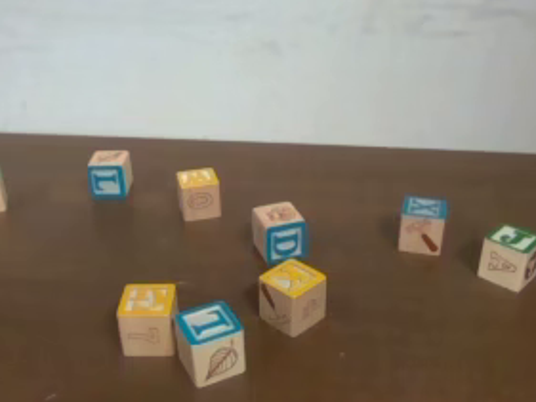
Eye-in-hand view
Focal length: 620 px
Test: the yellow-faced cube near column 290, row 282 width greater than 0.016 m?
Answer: yes
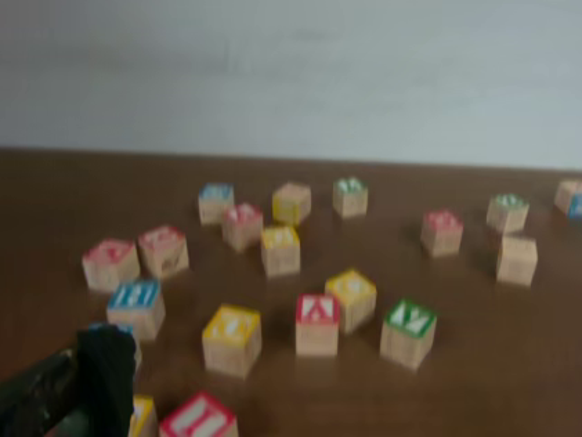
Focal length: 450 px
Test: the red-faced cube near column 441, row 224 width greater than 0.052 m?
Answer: no
